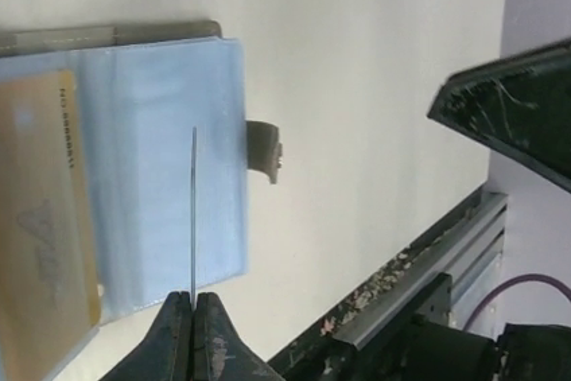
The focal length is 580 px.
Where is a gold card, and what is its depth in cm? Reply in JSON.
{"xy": [15, 116], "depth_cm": 15.4}
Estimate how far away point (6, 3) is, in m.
0.169
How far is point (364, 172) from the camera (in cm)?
37.1
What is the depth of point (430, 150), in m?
0.454
